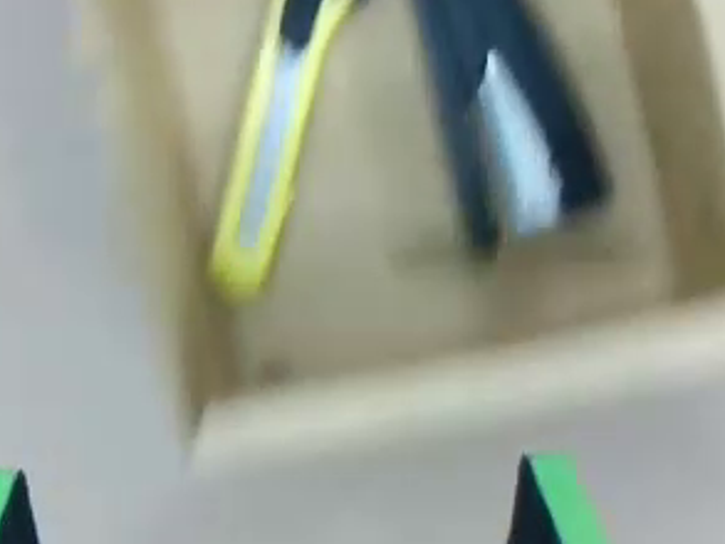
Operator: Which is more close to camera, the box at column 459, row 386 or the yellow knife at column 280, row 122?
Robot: box
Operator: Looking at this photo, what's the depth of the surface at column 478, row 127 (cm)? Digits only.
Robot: 31.4
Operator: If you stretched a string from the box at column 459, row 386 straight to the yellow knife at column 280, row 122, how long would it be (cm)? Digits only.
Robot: 13.1
